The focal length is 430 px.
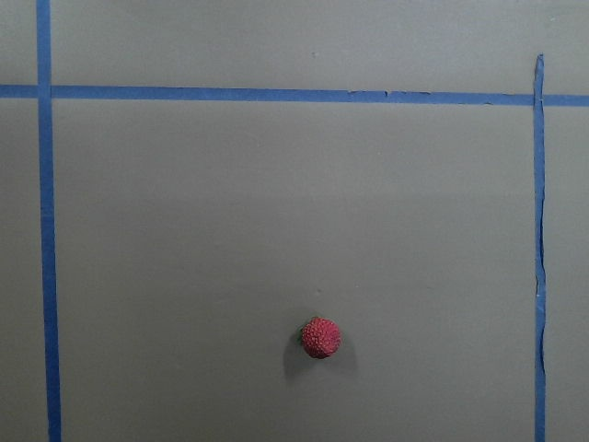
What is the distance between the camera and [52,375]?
32.3cm

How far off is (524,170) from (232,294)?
10.52 inches

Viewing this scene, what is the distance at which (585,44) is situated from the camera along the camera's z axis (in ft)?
1.22

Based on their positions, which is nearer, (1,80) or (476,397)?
(1,80)

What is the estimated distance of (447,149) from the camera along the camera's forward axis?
35.8 centimetres

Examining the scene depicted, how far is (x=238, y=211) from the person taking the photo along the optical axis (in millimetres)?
337

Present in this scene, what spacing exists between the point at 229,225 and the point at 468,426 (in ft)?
0.87

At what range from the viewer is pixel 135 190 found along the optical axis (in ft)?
1.07

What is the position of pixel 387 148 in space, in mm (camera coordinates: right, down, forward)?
(76, -61, 351)

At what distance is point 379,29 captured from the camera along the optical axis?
0.35 meters

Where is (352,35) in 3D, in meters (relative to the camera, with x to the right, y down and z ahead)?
(0.047, -0.152, 0.346)

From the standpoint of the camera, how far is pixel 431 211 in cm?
35.7

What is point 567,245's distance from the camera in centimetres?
37.2

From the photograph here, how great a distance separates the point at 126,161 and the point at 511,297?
335 mm

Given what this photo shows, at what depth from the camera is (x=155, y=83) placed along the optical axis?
1.077ft

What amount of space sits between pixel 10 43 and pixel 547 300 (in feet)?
1.57

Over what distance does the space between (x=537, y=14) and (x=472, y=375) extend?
1.030 ft

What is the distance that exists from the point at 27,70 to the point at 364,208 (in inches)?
10.94

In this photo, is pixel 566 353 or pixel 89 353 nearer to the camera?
pixel 89 353

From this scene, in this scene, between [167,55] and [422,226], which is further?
[422,226]

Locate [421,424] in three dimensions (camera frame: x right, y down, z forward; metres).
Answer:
(0.107, 0.168, 0.359)
